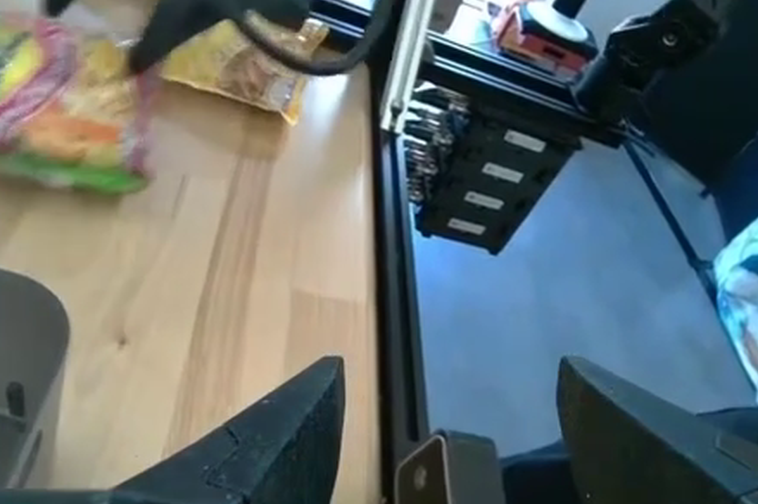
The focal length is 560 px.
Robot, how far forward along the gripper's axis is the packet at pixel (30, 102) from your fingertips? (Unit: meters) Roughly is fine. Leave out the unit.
0.19
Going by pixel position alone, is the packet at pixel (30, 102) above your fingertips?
yes
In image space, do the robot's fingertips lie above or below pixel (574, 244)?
below
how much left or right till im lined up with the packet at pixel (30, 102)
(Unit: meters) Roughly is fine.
0.19 left
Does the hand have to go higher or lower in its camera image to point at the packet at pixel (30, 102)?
up
